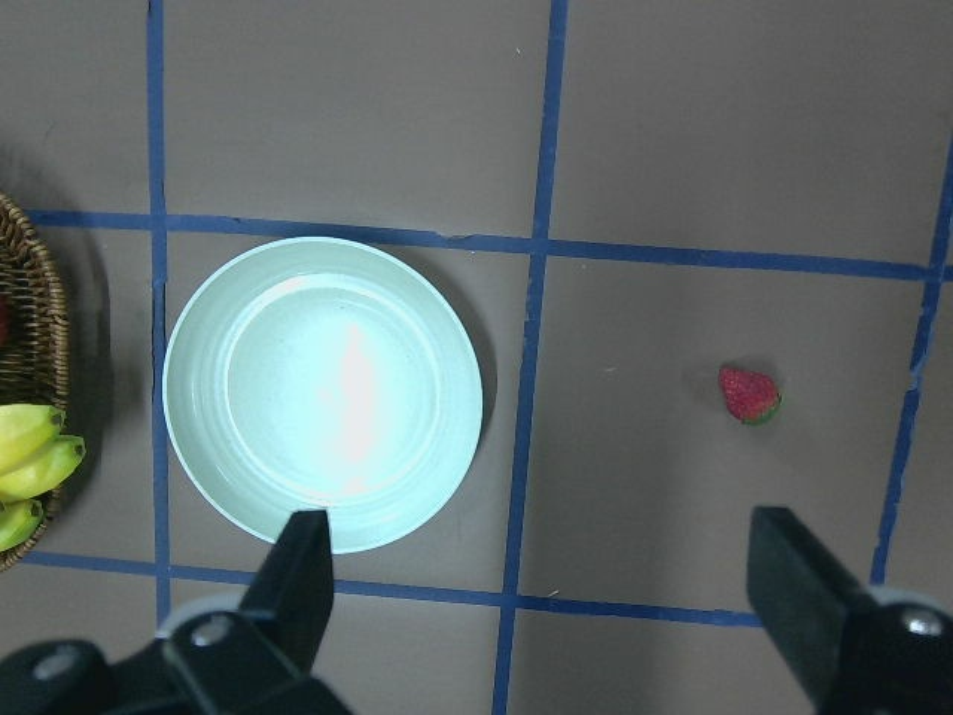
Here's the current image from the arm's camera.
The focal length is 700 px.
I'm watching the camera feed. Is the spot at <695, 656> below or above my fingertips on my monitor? In the camera image, the spot at <695, 656> is below the fingertips.
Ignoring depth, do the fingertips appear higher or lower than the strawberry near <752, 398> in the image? The fingertips are lower in the image.
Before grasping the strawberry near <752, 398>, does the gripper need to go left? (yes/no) no
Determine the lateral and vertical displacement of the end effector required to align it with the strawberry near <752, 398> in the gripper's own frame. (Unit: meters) In the gripper's own frame, pointing the fingers straight at the strawberry near <752, 398> calls for a shift of 0.138 meters right and 0.038 meters down.
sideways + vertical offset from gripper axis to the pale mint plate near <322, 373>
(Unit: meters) Move the gripper 0.122 meters left and 0.031 meters down.
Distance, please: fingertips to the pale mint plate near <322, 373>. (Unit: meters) I'd put it at 0.304 meters.
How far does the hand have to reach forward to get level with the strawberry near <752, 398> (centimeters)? Roughly 25.0 centimeters.
